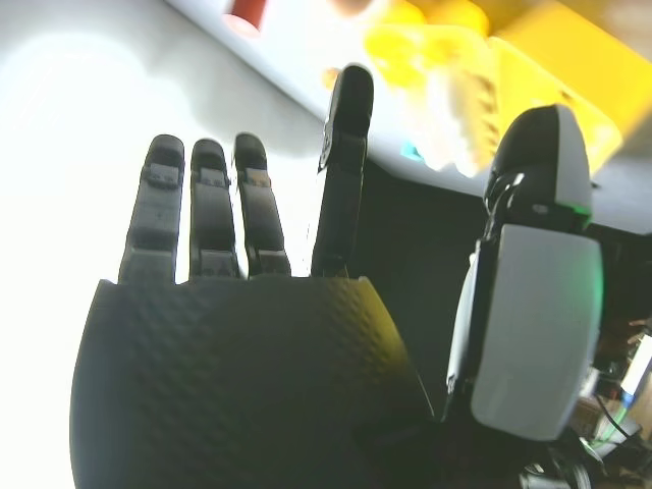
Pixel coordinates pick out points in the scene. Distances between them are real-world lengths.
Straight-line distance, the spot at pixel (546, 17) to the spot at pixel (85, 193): 44.1 centimetres.
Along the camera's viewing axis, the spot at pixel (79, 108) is 33.9 centimetres out.
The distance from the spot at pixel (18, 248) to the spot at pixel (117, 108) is 18.5 centimetres.
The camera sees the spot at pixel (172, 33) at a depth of 38.1 centimetres.
